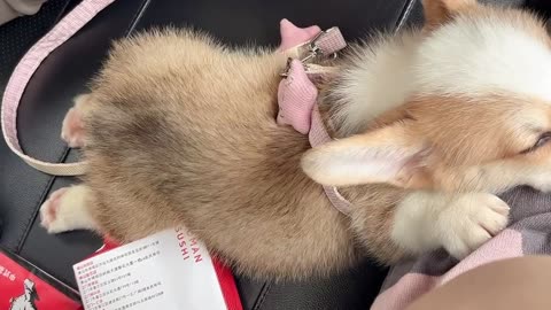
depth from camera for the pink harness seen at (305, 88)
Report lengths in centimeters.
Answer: 75.1cm
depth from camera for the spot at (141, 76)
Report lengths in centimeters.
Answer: 83.1cm
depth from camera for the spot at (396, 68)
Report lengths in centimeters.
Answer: 72.9cm
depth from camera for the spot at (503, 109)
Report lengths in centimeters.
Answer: 67.2cm
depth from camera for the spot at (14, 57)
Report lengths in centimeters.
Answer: 94.4cm
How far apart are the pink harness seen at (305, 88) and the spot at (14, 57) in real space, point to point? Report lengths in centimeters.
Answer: 32.2cm
